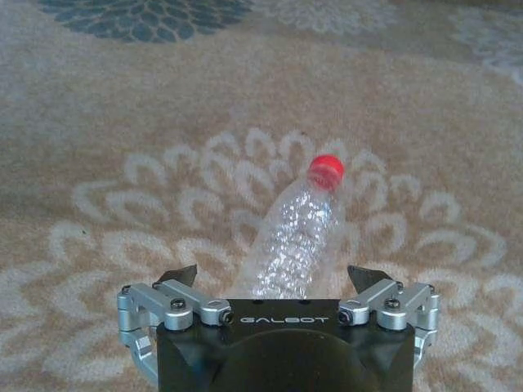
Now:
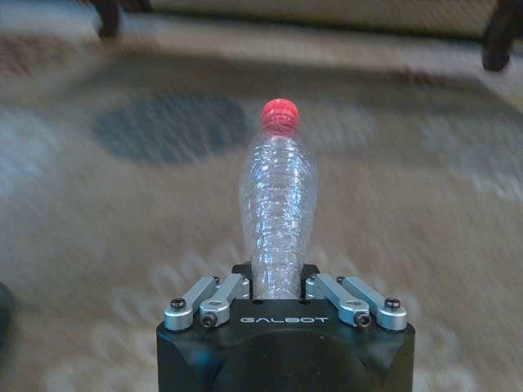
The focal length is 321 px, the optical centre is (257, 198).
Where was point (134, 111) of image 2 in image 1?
out of view
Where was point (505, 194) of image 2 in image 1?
out of view
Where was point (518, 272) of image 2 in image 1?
out of view
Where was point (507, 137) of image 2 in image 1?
out of view
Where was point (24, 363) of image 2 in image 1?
out of view
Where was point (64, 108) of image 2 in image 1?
out of view
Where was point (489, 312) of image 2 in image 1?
out of view
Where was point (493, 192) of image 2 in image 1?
out of view
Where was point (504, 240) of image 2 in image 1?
out of view
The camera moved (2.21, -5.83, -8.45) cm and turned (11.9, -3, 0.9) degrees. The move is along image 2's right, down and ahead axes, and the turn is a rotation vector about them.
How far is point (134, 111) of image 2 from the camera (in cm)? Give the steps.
Match in image 1: out of view, so can't triangulate
Estimated depth ≈ 72.8 cm
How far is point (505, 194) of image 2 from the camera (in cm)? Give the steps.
Match in image 1: out of view, so can't triangulate
Estimated depth ≈ 54.9 cm
